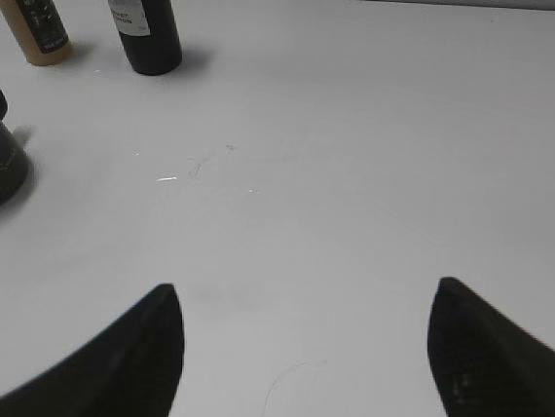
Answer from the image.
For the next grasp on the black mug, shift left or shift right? left
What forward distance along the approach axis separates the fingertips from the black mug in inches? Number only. 11.8
